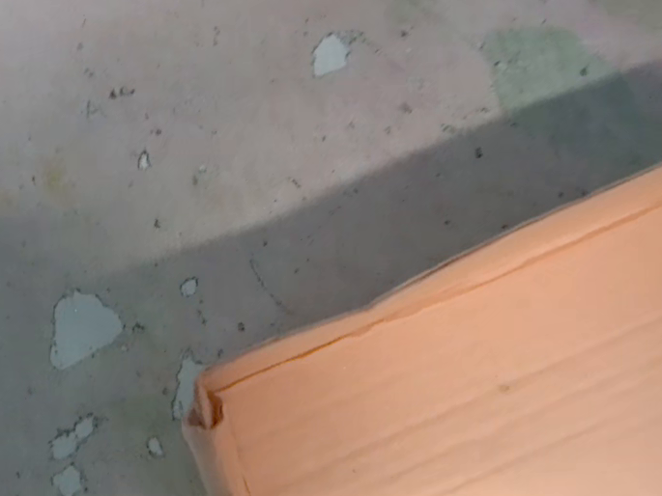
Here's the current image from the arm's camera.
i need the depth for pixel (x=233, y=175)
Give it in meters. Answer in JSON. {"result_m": 0.183}
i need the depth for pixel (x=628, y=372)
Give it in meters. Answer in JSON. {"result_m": 0.190}
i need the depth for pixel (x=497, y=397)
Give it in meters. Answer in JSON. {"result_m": 0.184}
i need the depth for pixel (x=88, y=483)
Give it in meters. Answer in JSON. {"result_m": 0.167}
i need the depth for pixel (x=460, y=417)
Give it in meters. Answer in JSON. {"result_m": 0.182}
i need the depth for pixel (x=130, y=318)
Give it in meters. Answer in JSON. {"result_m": 0.174}
